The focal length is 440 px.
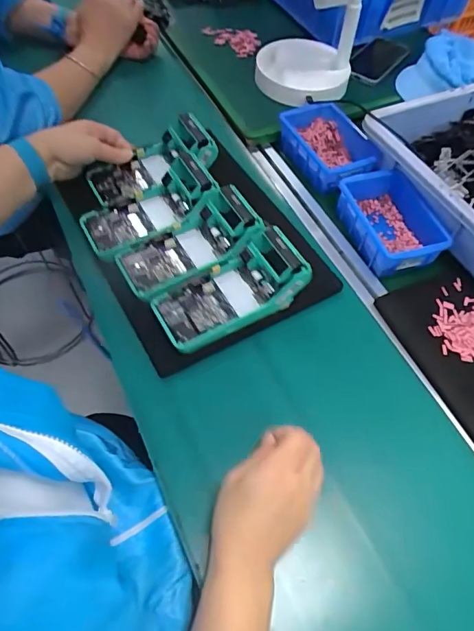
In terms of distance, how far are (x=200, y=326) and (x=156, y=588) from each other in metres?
0.25

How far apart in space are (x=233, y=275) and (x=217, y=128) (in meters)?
0.30

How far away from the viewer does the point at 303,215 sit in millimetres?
618

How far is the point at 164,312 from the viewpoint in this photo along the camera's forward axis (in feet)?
1.61

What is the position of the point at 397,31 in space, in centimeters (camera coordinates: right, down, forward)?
(29.0, -51.5, 80.4)

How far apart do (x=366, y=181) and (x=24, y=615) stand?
22.69 inches

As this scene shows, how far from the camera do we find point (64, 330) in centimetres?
132.1

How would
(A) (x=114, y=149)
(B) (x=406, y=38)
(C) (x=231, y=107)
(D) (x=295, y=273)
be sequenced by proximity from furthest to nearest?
(B) (x=406, y=38)
(C) (x=231, y=107)
(A) (x=114, y=149)
(D) (x=295, y=273)

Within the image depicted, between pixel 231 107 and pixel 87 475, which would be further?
pixel 231 107

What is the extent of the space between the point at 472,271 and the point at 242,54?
524 millimetres

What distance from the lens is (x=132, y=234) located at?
1.781ft

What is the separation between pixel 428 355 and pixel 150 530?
352 millimetres

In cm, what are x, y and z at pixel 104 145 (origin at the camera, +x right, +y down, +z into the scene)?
(-16.1, -20.7, 54.0)

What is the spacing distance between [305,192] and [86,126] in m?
0.30

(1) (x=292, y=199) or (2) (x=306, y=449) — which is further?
(1) (x=292, y=199)

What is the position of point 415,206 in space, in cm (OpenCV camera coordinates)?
(23.9, -14.6, 59.5)

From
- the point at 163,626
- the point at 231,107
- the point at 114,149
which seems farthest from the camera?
the point at 231,107

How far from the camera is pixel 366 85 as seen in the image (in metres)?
0.76

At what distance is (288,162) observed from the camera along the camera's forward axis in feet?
2.17

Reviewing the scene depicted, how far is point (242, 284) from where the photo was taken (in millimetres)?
524

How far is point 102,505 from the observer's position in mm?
333

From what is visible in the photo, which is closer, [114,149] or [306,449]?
[306,449]

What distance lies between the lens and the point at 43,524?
0.27 metres
